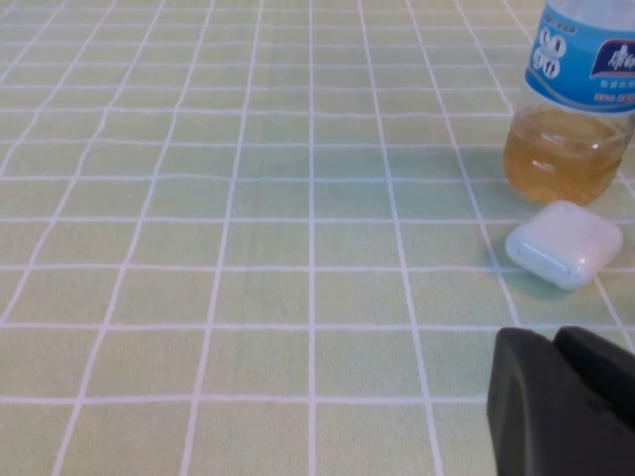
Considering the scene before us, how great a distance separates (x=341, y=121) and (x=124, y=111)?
0.514ft

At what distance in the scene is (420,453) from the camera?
0.763 feet

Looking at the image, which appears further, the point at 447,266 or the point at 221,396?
the point at 447,266

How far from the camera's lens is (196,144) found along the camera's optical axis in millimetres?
400

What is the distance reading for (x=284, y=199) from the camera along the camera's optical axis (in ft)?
1.161

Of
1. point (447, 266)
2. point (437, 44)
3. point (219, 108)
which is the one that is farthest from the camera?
point (437, 44)

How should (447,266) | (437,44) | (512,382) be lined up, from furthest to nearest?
(437,44) > (447,266) > (512,382)

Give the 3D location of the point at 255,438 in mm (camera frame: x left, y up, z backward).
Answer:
(23, -76, -238)

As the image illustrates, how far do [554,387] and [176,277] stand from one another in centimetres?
24.3

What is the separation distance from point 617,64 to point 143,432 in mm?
270

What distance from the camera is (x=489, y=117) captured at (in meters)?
0.424

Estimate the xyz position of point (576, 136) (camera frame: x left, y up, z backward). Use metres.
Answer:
(-0.137, 0.057, -0.315)

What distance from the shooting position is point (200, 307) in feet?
0.952

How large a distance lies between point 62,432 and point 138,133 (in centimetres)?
22.8

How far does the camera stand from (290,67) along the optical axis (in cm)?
48.5

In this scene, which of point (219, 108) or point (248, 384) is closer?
point (248, 384)

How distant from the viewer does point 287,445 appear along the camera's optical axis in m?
0.236

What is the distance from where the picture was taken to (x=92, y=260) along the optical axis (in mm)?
316

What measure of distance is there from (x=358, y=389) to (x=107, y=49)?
1.301ft

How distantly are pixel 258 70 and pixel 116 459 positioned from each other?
0.337m

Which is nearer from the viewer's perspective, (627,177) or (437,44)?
(627,177)

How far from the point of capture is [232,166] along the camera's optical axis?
38.1 cm

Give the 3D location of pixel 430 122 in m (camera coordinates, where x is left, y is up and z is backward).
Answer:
(-0.081, 0.087, -0.420)
